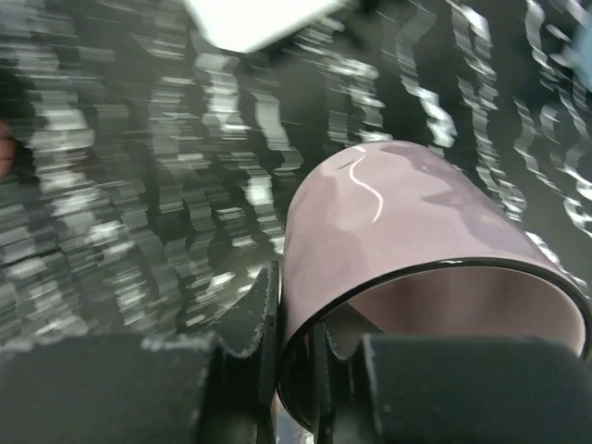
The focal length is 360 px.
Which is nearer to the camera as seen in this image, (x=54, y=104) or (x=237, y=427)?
(x=237, y=427)

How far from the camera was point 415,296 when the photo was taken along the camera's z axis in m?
0.159

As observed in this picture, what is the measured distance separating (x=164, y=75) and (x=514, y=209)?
1.164 ft

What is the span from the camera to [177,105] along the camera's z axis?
366mm

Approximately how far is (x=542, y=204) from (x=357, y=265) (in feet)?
0.948

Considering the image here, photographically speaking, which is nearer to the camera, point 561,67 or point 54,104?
point 561,67

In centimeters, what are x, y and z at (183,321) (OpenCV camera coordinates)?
(-12.3, 10.1, 38.3)

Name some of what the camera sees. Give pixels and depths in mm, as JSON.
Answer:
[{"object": "mauve cup", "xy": [407, 259], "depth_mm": 77}]

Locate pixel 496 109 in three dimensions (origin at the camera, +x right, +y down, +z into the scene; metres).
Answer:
(0.165, -0.098, 0.301)

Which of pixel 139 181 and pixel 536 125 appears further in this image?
pixel 139 181

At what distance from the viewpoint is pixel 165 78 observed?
367 millimetres

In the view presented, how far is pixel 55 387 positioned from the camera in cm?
3.1

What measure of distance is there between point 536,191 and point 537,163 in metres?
0.024

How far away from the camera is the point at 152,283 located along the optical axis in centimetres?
38.8

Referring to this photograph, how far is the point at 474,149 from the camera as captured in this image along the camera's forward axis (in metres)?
0.307

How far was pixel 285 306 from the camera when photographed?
0.333 ft

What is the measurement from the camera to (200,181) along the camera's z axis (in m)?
0.366

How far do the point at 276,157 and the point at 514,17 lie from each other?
0.231 metres
